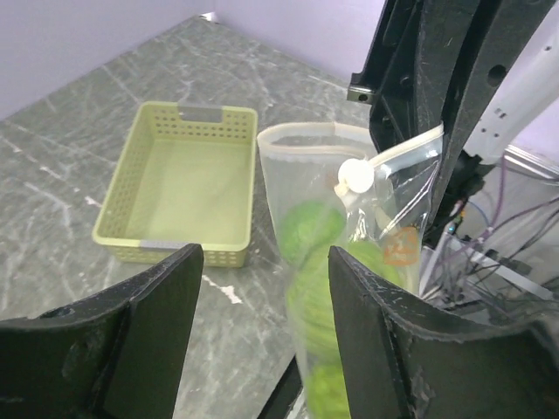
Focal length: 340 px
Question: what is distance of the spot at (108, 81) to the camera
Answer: 755 millimetres

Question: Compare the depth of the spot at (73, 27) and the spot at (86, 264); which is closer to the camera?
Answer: the spot at (86, 264)

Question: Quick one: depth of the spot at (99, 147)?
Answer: 644 millimetres

